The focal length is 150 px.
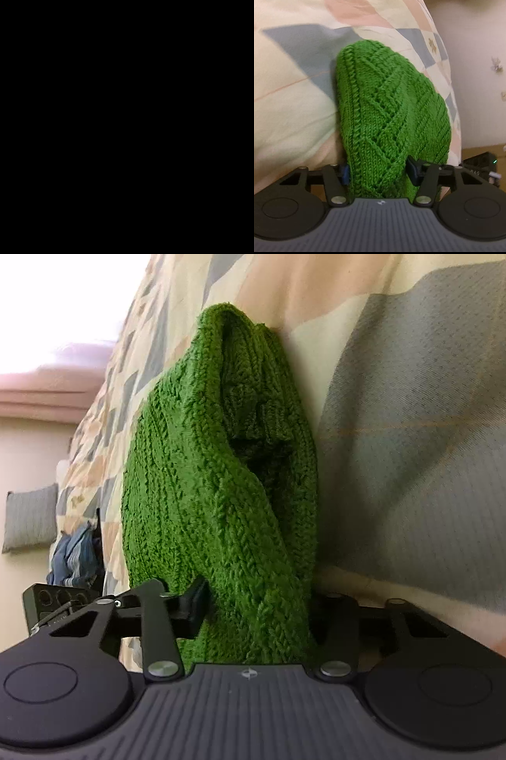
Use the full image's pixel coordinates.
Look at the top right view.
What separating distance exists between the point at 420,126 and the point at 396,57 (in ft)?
0.288

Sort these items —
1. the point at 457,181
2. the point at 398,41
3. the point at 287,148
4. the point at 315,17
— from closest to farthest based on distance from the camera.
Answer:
the point at 457,181 < the point at 287,148 < the point at 315,17 < the point at 398,41

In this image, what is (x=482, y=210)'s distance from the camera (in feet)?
0.146

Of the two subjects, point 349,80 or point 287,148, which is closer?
point 287,148

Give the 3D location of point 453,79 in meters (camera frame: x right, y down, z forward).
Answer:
(0.809, -0.517, 1.389)

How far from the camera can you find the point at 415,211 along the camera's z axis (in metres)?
0.053

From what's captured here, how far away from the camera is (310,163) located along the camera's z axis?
4.34 inches

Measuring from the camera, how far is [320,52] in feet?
0.401

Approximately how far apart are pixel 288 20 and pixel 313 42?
1.55 inches

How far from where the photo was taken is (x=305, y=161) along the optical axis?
4.15 inches

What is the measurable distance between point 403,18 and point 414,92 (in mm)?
242

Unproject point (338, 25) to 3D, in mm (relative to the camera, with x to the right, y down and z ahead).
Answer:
(-55, -129, 147)

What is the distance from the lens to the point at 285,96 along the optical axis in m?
0.092

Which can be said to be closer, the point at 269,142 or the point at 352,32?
the point at 269,142

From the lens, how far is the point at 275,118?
8.5 centimetres

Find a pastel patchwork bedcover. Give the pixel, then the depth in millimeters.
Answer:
[277, 93], 86 millimeters

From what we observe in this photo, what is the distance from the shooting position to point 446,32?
1340mm

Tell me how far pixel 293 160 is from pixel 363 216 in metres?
0.077
